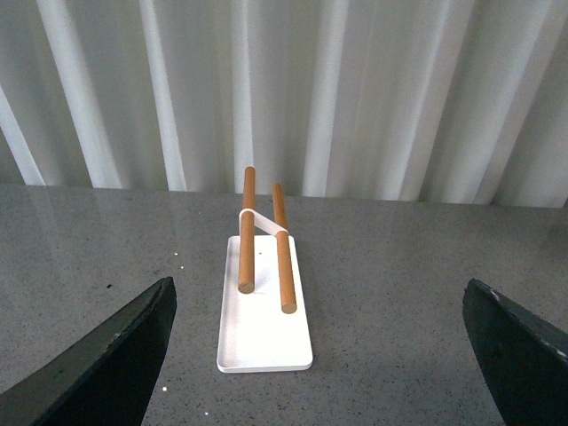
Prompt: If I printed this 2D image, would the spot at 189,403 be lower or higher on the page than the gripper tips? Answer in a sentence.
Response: The spot at 189,403 is lower in the 2D image.

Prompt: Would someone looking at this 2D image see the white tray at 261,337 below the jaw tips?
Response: Yes.

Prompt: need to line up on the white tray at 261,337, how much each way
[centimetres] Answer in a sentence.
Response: Move 3.5 centimeters to the left and 26.3 centimeters down to align with the white tray at 261,337.

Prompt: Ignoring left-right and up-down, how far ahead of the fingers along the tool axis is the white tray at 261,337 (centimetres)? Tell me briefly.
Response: Something like 21.5 centimeters.

